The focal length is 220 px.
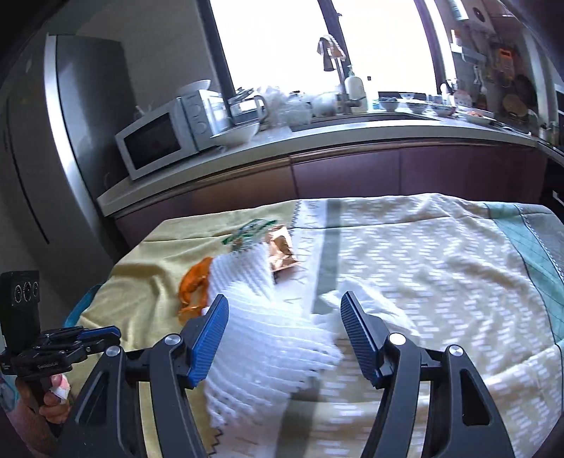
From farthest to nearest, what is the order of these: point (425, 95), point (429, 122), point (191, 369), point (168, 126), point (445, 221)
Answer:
1. point (425, 95)
2. point (168, 126)
3. point (429, 122)
4. point (445, 221)
5. point (191, 369)

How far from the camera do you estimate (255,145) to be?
569mm

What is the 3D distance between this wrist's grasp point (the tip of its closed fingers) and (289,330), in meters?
0.030

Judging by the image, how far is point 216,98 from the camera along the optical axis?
0.765 m

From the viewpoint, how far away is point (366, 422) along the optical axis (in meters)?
0.107

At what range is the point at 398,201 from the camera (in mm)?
301

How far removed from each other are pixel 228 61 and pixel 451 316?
4.533 ft

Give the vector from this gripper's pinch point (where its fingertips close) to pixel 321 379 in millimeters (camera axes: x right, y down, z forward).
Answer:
(29, 72, 20)

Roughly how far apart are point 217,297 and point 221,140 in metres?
0.711

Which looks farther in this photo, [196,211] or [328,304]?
[196,211]

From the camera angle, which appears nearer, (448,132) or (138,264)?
(138,264)

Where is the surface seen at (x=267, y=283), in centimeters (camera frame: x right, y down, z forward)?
(-1.6, 3.9, 21.1)

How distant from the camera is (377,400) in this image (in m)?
0.121

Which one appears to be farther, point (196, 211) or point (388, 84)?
point (388, 84)

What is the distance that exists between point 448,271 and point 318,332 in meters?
0.171

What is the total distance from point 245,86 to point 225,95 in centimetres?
15.3

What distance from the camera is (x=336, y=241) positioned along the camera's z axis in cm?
28.1

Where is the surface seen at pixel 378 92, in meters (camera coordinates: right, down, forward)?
(0.512, -0.823, 0.874)

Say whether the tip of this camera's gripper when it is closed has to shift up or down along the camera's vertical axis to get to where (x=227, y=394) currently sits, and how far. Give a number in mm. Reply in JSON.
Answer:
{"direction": "down", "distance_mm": 71}

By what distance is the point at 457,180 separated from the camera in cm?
58.0

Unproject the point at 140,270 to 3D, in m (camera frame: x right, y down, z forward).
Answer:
(-0.257, 0.047, 0.324)

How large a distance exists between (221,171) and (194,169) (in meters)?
0.082

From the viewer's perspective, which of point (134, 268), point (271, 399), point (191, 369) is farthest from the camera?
point (134, 268)

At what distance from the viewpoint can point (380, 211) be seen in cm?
30.3

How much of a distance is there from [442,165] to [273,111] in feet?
2.530

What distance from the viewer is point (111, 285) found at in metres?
0.317

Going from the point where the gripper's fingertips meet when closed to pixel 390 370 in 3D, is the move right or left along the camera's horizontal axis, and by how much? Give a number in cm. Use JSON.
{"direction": "right", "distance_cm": 3.6}
